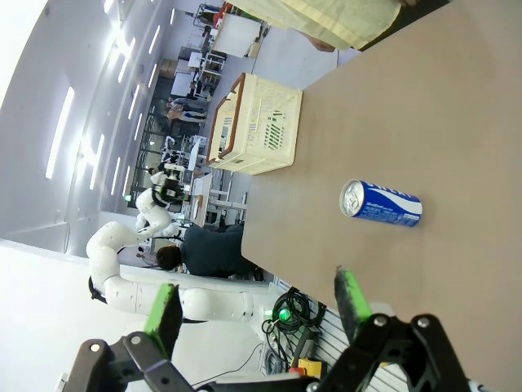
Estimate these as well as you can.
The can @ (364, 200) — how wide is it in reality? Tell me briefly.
Probably around 5.0 centimetres.

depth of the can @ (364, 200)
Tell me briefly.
Looks like 37.7 centimetres.

